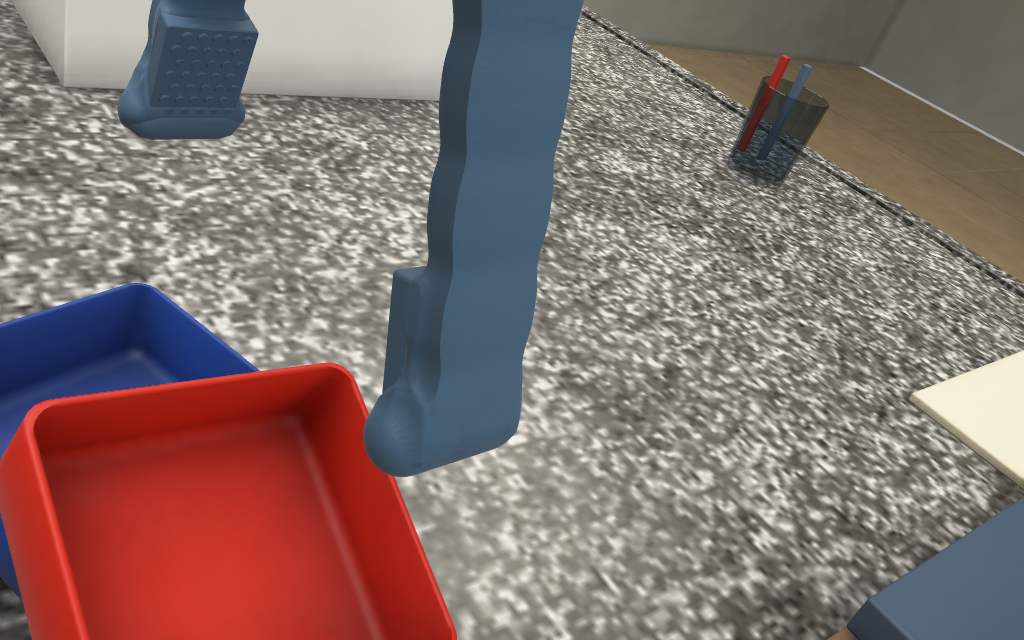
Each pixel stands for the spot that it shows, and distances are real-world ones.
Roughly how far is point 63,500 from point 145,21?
0.47m

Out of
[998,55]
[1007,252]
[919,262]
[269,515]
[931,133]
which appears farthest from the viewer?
[998,55]

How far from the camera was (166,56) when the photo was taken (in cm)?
22.7

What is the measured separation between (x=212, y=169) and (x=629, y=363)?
1.059 feet

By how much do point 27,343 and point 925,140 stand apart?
5.86 meters

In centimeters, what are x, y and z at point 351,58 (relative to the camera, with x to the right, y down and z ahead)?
(-14.3, -23.2, 76.5)

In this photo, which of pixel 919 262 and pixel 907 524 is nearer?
pixel 907 524

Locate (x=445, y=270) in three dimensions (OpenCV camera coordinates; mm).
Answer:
(-12, -9, 151)

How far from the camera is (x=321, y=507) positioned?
350 millimetres

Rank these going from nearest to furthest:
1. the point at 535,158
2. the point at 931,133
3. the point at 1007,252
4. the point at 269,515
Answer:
the point at 535,158
the point at 269,515
the point at 1007,252
the point at 931,133

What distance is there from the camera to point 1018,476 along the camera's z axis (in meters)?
0.59

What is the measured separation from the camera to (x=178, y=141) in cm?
62.8

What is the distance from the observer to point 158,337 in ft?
1.38

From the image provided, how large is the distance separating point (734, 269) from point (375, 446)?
0.62 metres

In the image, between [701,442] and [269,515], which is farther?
[701,442]

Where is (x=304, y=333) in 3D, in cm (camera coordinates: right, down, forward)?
(-11.9, 0.8, 49.2)

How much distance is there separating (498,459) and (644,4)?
497.7 centimetres

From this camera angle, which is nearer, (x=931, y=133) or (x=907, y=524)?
(x=907, y=524)

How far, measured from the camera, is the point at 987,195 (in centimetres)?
477.0

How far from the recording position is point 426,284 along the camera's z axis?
6.07 inches

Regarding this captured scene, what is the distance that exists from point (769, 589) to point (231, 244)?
374 mm

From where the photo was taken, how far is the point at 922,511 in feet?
1.76

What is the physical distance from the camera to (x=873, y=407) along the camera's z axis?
625 millimetres
